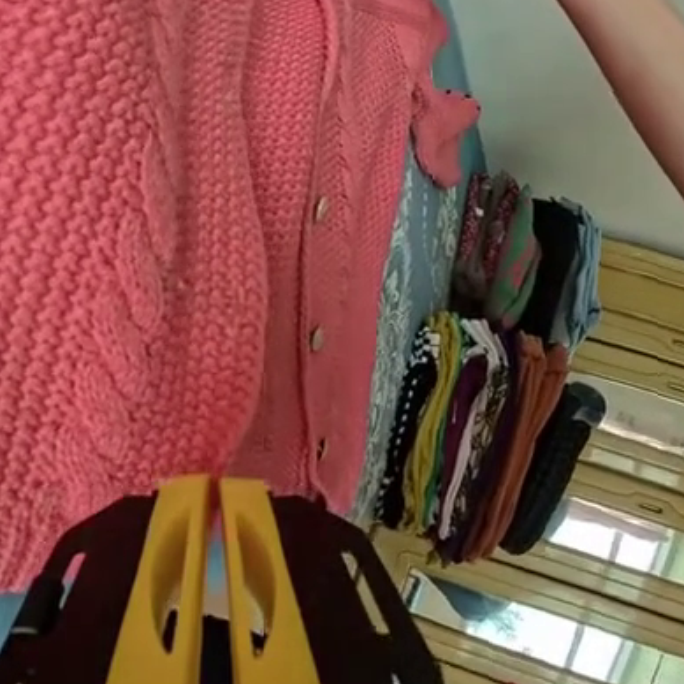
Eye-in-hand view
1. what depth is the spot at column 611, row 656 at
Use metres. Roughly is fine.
About 1.49 metres
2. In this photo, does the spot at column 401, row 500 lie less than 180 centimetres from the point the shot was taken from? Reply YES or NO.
YES
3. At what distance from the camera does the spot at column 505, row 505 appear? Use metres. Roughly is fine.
About 0.81 metres
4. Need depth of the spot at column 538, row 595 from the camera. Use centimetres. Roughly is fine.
About 158 centimetres
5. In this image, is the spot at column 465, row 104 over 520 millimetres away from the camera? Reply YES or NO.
YES
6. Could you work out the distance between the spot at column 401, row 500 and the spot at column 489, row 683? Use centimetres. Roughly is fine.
About 127 centimetres
